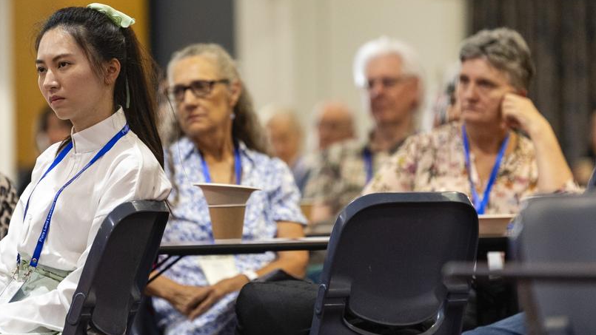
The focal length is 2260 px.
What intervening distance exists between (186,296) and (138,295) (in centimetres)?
182

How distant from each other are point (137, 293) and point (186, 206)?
2.29 metres

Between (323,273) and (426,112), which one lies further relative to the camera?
(426,112)

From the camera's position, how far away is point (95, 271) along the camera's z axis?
191 inches

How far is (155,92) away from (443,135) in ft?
7.02

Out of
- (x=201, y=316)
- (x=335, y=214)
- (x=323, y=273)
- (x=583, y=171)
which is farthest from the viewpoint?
(x=583, y=171)

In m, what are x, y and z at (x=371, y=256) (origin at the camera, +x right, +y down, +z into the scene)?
(0.17, 0.20, 5.14)

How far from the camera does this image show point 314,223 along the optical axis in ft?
30.7

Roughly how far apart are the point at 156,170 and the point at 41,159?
0.49 m

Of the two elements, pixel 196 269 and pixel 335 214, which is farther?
pixel 335 214

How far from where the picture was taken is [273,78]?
52.8ft

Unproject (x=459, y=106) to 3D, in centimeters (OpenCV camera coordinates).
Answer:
(55, -21, 775)

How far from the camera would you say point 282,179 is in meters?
7.83

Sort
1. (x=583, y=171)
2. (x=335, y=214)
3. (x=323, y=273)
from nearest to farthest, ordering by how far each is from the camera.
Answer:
1. (x=323, y=273)
2. (x=335, y=214)
3. (x=583, y=171)

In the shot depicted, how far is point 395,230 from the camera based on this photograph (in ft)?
16.9

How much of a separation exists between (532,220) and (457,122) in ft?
13.8

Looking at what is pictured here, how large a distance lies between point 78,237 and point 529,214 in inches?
66.1

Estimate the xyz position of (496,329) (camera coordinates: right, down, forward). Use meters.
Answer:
(0.51, 0.41, 5.78)

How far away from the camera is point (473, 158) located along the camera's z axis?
25.3 ft

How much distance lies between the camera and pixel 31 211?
5.44m

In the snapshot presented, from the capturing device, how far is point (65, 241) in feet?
17.5

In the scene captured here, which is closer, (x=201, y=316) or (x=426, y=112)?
(x=201, y=316)

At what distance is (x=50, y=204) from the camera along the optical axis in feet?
17.5
